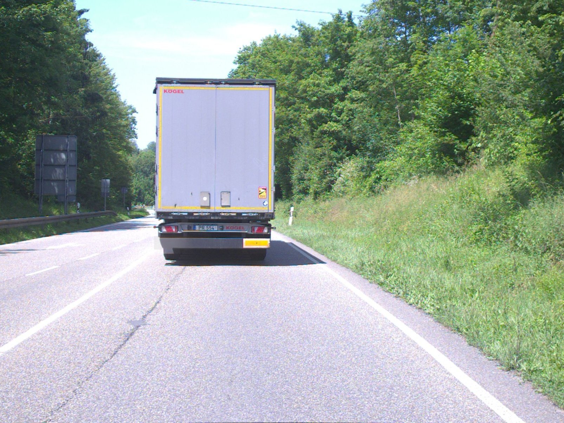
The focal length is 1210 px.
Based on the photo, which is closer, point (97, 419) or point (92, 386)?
point (97, 419)

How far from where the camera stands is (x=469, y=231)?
26.5 meters

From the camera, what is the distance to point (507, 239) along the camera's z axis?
899 inches

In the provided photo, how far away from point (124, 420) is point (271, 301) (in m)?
8.84

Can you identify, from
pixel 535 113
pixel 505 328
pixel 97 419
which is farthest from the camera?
pixel 535 113

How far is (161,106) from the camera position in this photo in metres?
24.8

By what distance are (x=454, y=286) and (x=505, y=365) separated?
766 centimetres

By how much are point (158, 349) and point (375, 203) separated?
40.0m

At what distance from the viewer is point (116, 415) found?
820cm

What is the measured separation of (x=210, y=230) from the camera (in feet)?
82.8

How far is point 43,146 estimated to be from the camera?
74855 millimetres

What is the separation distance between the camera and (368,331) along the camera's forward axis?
522 inches

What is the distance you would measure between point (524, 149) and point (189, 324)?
67.5 ft

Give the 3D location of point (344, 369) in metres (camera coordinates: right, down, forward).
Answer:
(0.55, 1.37, 10.53)

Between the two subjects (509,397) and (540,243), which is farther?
(540,243)

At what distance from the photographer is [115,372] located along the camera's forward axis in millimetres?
10185

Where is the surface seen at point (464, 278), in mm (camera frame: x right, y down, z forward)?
(2798, 1025, 18592)

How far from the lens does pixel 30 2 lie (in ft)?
199

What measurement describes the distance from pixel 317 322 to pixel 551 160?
55.1ft

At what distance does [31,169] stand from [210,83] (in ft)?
167

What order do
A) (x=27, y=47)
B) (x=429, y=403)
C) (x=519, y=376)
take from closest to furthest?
(x=429, y=403), (x=519, y=376), (x=27, y=47)

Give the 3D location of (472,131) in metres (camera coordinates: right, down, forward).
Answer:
(6.17, -2.58, 39.23)

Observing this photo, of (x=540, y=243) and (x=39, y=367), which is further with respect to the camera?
(x=540, y=243)
